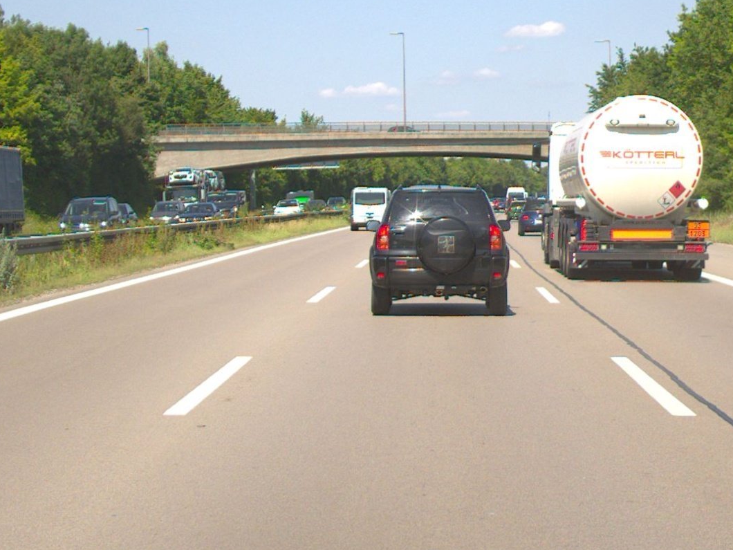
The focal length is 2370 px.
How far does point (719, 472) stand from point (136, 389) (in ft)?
22.2

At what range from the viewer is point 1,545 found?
10.5m

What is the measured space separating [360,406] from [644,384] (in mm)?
3133

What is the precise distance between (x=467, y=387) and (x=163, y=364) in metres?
3.67

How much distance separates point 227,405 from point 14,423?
185 centimetres

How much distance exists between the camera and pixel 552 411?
1684 cm

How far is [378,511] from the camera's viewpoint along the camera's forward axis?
1148 cm

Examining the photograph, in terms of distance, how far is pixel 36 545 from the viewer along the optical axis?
10.4 metres

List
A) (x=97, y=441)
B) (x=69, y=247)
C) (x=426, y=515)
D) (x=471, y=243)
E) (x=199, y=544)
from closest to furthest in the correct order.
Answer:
(x=199, y=544), (x=426, y=515), (x=97, y=441), (x=471, y=243), (x=69, y=247)

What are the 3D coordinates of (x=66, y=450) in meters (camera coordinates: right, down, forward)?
(-1.80, 1.04, 14.33)

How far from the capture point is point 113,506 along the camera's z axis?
11.7m

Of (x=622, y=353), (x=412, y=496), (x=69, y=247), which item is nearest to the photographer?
(x=412, y=496)

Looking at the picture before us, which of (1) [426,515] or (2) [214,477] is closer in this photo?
(1) [426,515]

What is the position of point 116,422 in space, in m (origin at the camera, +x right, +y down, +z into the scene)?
(-1.68, 0.98, 16.03)

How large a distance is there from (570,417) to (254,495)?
4.79 metres

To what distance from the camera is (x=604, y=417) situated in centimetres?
1640

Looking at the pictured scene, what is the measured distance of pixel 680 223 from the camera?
42.8 metres

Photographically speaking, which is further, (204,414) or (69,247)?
(69,247)

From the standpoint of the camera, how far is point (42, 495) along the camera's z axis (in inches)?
475

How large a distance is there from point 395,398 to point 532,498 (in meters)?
6.08

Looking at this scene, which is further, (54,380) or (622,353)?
(622,353)

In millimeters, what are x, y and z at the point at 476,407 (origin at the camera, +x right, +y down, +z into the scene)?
(797, 955, 17184)

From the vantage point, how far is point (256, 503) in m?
11.8
